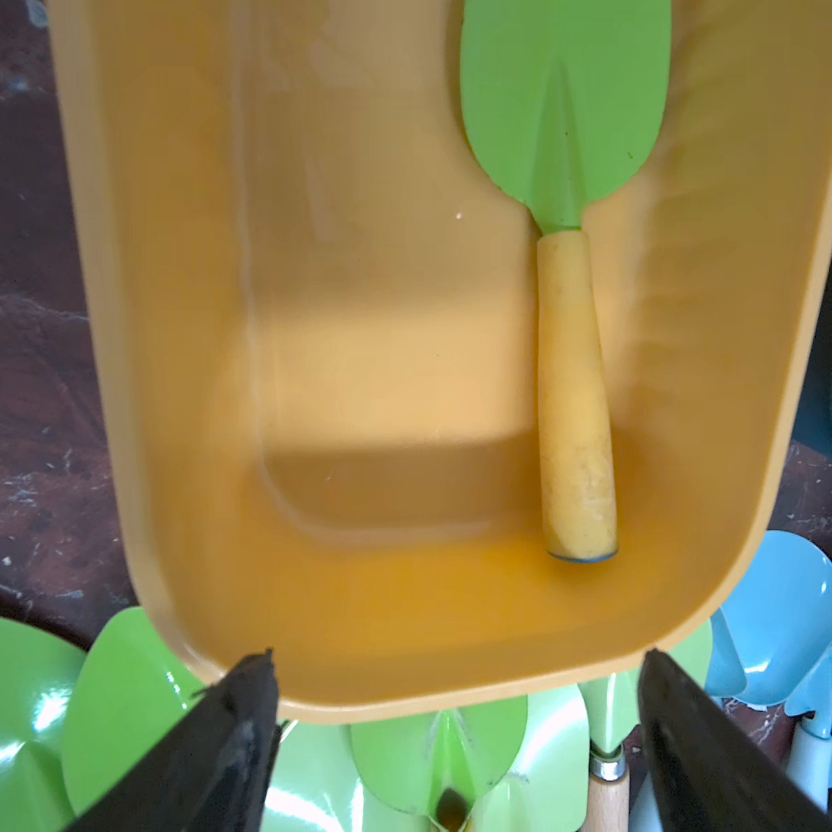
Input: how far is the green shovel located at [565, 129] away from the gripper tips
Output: 151 mm
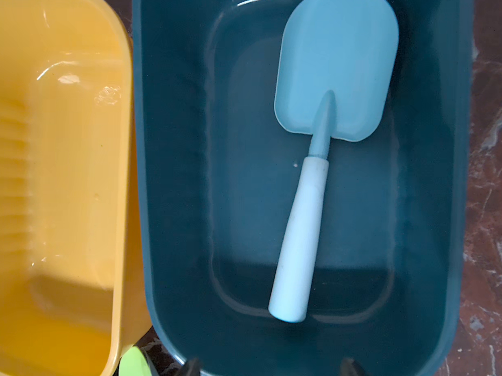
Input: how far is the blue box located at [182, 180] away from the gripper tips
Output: 133 mm
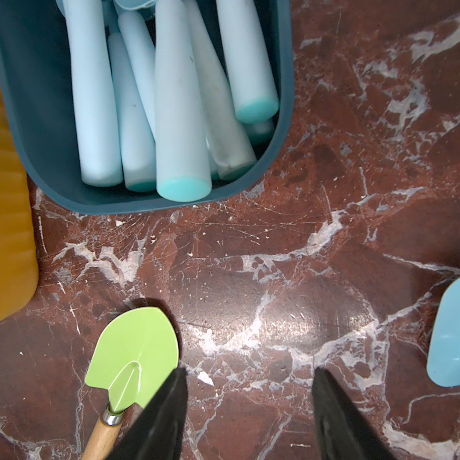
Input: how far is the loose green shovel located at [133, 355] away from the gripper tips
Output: 188 mm
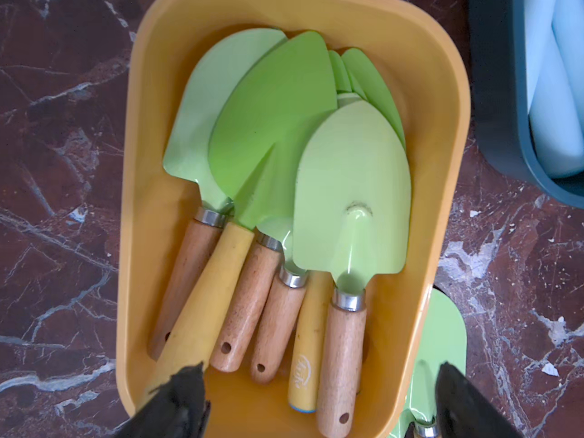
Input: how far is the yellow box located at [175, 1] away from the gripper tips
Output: 161 mm
